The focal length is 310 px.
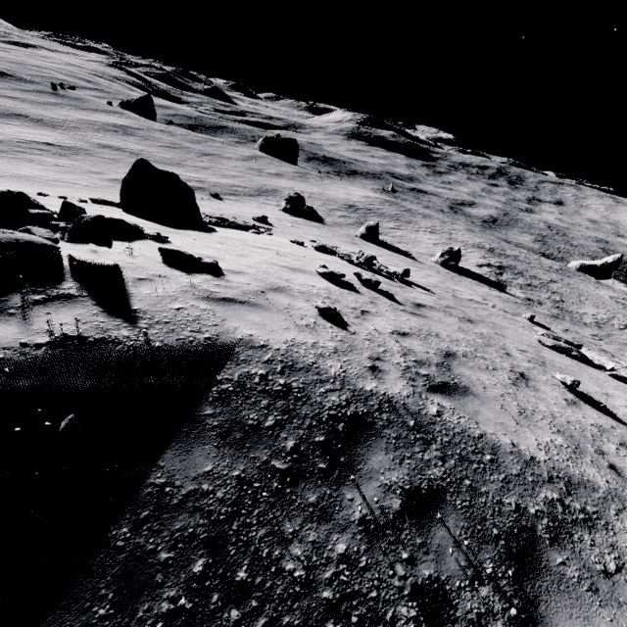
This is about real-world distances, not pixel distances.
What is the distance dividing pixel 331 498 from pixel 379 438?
40.2 inches

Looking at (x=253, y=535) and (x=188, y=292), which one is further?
(x=188, y=292)

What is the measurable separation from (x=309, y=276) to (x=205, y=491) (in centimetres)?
702

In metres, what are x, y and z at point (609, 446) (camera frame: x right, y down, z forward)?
(5.37, 2.40, 5.68)

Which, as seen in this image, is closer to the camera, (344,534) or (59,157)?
(344,534)

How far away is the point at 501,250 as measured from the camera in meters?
48.8

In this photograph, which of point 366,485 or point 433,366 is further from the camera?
point 433,366

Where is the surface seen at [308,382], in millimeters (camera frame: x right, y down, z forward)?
(-73, 940, 4266)

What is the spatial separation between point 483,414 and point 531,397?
2.34 meters

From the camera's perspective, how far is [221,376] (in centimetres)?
392

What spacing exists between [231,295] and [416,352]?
3.89 meters

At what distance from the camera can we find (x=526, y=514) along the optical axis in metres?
3.72

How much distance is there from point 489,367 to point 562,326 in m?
21.8

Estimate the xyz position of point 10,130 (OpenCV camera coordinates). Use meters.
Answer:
(-43.89, -26.45, 45.38)

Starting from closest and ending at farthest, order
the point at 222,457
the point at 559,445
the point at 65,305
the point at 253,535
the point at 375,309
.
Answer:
the point at 253,535 → the point at 222,457 → the point at 65,305 → the point at 559,445 → the point at 375,309

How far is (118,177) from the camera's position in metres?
36.8

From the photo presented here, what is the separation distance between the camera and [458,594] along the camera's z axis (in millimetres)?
2865

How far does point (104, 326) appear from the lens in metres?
3.83

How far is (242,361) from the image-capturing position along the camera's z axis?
4.21m

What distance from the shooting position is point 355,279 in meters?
11.4

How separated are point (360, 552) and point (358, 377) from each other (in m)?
2.17

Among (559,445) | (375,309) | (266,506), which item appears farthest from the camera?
(375,309)

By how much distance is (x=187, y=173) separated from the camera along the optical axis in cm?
4759
